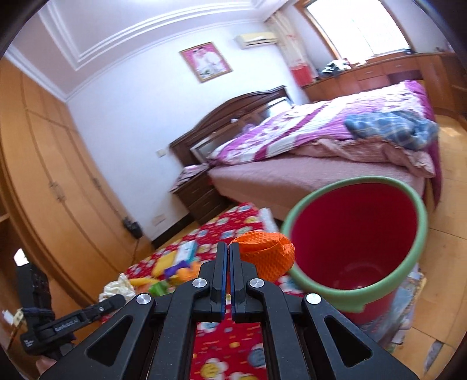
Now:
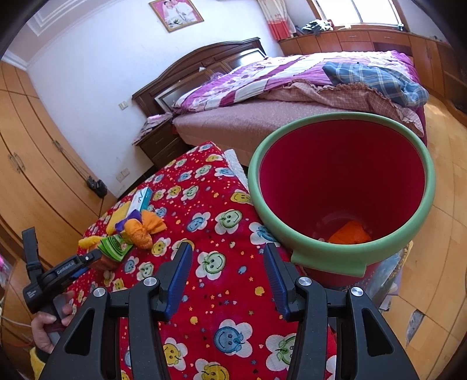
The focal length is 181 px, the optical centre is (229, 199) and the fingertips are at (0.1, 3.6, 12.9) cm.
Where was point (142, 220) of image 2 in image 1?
[192, 270]
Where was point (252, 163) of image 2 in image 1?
[286, 224]
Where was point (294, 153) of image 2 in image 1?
[319, 215]
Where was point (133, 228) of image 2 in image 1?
[185, 275]
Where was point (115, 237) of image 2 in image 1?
[165, 282]
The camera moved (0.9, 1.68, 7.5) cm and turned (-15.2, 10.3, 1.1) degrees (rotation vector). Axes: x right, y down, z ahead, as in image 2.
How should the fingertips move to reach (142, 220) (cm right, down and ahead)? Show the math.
Match in image 1: (192, 270)
Lens distortion: too large to triangulate
Depth ≈ 27.5 cm
Right of the camera ≈ -14.4 cm
Down from the camera ≈ 3.5 cm
From the fingertips = (right, down, depth) − fingertips = (-14.4, 3.5, 27.5) − (0.1, 3.6, 12.9) = (-14.5, -0.1, 14.6) cm
Between the fingers? no
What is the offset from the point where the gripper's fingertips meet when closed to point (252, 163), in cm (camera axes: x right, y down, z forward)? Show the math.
Match in image 1: (286, 224)
Lens distortion: too large to triangulate
Depth ≈ 23.4 cm
Right of the camera = (x − centre x) × depth ÷ focal length = (252 − 229) × 23.4 ÷ 181 = 3.0 cm
Down from the camera = (y − centre y) × depth ÷ focal length = (163 − 199) × 23.4 ÷ 181 = -4.7 cm
From the fingertips = (right, down, depth) − fingertips = (3.0, -4.7, 23.4) − (0.1, 3.6, 12.9) = (2.9, -8.3, 10.5) cm
Between the fingers? no
